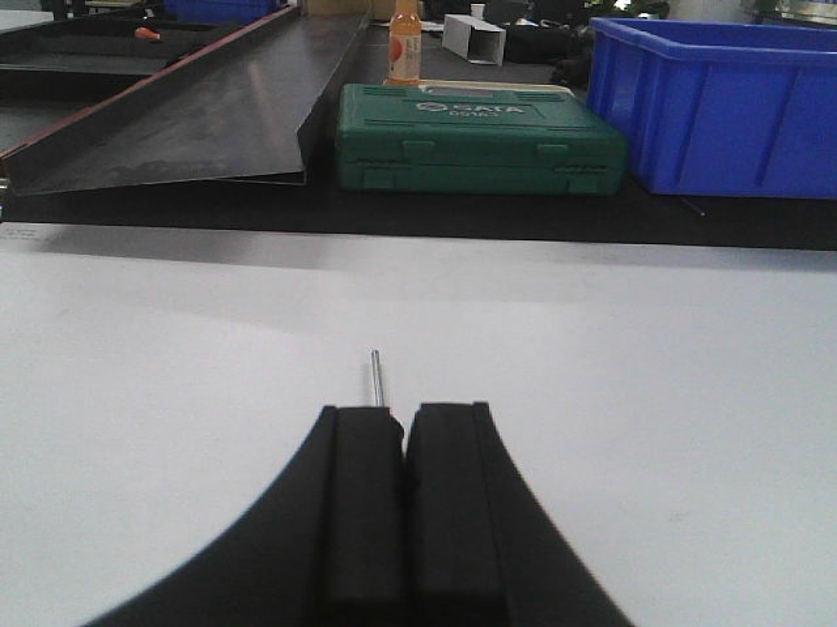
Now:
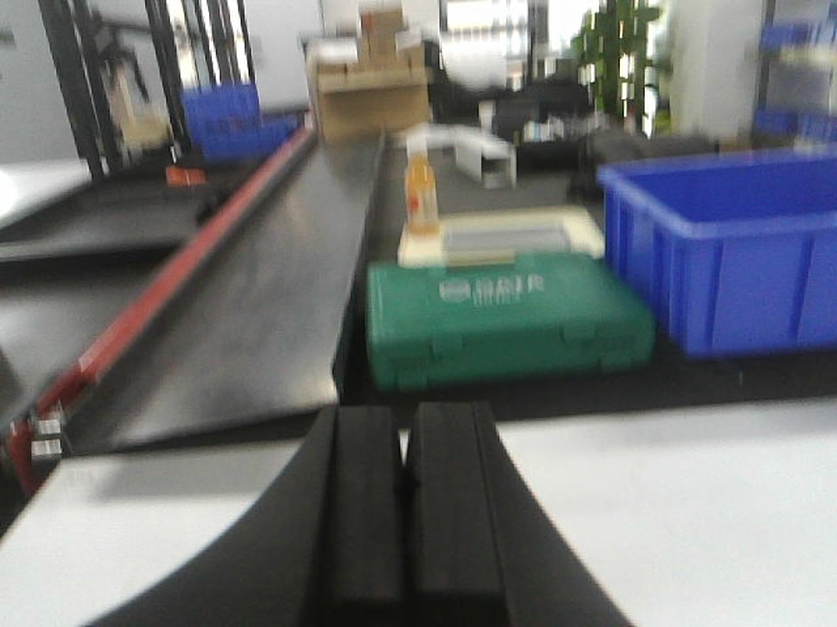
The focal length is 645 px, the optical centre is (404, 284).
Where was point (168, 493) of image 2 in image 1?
[115, 251]
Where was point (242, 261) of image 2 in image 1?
[210, 85]
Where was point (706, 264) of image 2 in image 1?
[689, 89]
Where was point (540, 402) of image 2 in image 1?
[504, 216]
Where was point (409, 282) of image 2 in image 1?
[385, 98]
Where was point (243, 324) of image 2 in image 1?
[207, 125]
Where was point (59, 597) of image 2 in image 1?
out of view
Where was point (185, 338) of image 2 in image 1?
[143, 129]
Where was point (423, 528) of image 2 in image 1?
on the gripper
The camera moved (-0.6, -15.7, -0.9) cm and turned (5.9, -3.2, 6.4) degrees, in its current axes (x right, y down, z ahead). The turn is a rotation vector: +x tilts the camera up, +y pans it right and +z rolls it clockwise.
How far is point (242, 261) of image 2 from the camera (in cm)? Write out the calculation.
Same point in image 1: (210, 85)
Lens distortion: small
With the camera's turn undone = (210, 85) rotated by (-5.9, 3.2, -6.4) degrees = (236, 178)
Shift in y = 178 - 261 = -83 px
Pixels from centre = 178 - 284 = -106 px
Depth = (focal length * move down - pixels from centre * move ahead) / shift = (645 * (-15.7) - (-106) * (-0.9)) / (-83) = (-10126.5 - 95.4) / (-83) = -10221.9 / (-83) = 123.2 cm
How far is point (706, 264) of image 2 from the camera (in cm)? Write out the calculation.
Same point in image 1: (689, 89)
Lens distortion: small
With the camera's turn undone = (689, 89) rotated by (-5.9, 3.2, -6.4) degrees = (704, 123)
Shift in y = 123 - 264 = -141 px
Pixels from centre = 123 - 284 = -161 px
Depth = (focal length * move down - pixels from centre * move ahead) / shift = (645 * (-15.7) - (-161) * (-0.9)) / (-141) = (-10126.5 - 144.9) / (-141) = -10271.4 / (-141) = 72.8 cm
